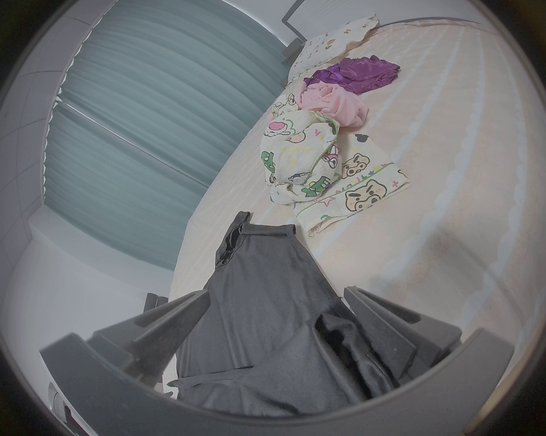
What's the camera's distance to the spot at pixel <184, 121>, in cm? Tell me briefly.
That's 111.0 centimeters.
What's the camera's distance to the spot at pixel <176, 132>, in cm? Tell me briefly.
That's 113.9 centimeters.
What's the camera's distance to the spot at pixel <320, 196>, in cm? Tell me briefly.
That's 21.2 centimeters.
What's the camera's distance to the spot at pixel <265, 256>, in cm? Tell me briefly.
That's 24.5 centimeters.
What's the camera's distance to the spot at pixel <335, 254>, in cm? Tell me briefly.
That's 16.0 centimeters.
What's the camera's distance to the spot at pixel <150, 146>, in cm? Tell me briefly.
That's 111.6 centimeters.
Camera-to-spot at pixel <215, 170> range, in cm? Tell me briefly.
Estimated at 147.4 centimeters.
